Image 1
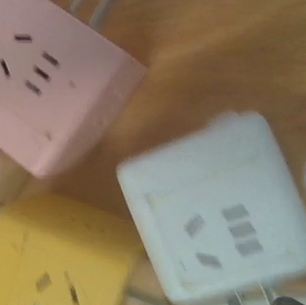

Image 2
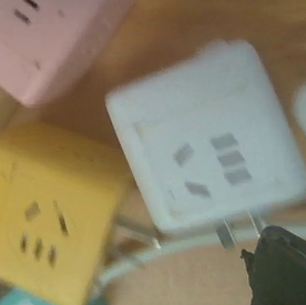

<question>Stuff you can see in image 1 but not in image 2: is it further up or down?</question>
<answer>Up.</answer>
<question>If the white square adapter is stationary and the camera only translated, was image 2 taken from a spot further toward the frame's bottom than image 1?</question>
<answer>Yes.</answer>
